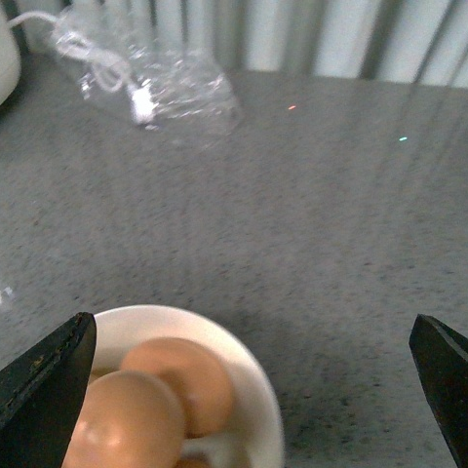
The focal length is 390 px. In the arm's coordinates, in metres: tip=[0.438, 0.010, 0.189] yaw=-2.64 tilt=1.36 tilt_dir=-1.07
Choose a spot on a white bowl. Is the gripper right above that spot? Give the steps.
White bowl: at (251, 443)
Spot straight below the gripper: (231, 460)
Gap right in the image ≈ 0.008 m
Gap up in the image ≈ 0.005 m
Image right, in the arm's axes = (cos(yaw), sin(yaw)) = (cos(-2.64), sin(-2.64)) = (-0.877, -0.481)
Image up, in the arm's axes = (-sin(yaw), cos(yaw)) = (0.481, -0.877)
Move = gap right × image right + gap up × image up = 0.008 × (-0.877, -0.481) + 0.005 × (0.481, -0.877) = (-0.005, -0.008) m
Target = tip + move = (0.438, 0.010) + (-0.005, -0.008) = (0.433, 0.002) m
Distance to move = √((-0.005)² + (-0.008)²) = 0.009 m
Lined up (within 0.02 m)? 0.009 < 0.02, so yes
